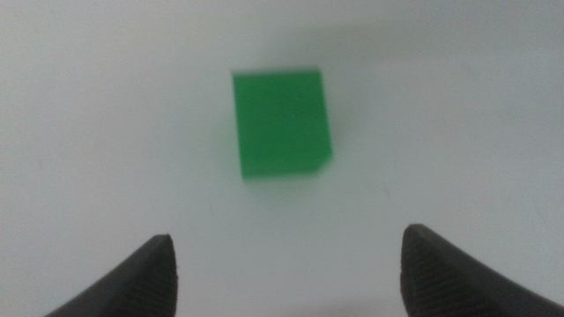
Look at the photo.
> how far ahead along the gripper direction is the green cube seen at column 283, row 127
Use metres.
0.107 m
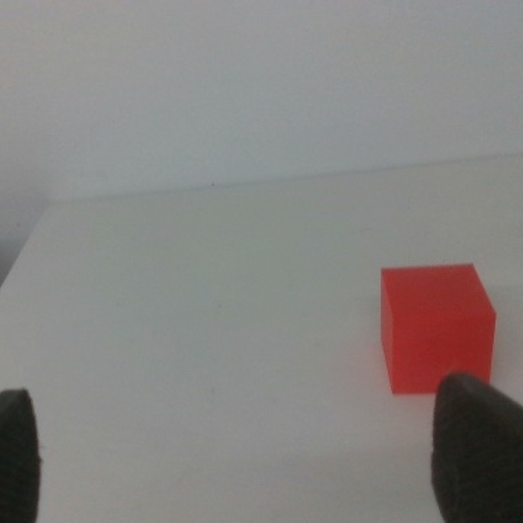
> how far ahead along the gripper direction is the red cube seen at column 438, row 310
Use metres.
0.200 m
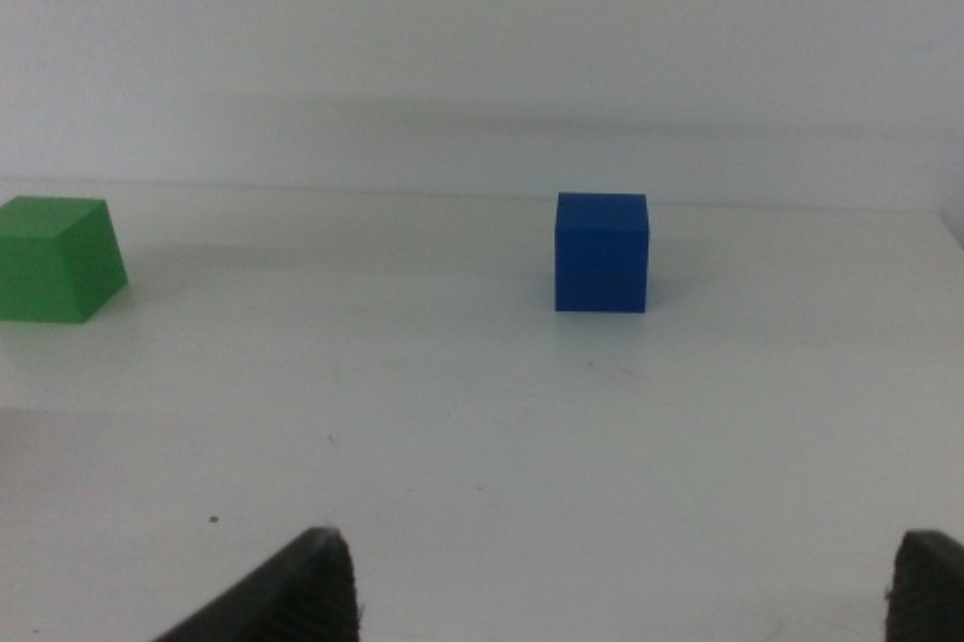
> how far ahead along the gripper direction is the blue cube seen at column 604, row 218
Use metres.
0.373 m
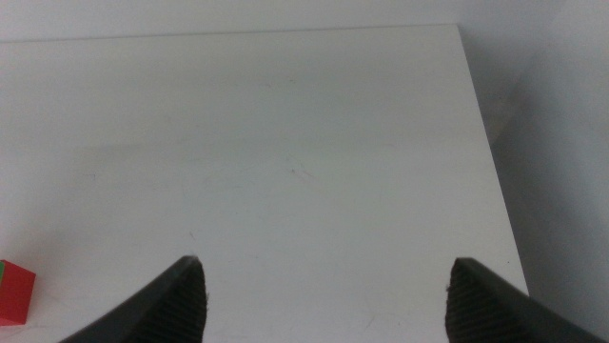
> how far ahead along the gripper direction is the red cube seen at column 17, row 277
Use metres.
0.251 m
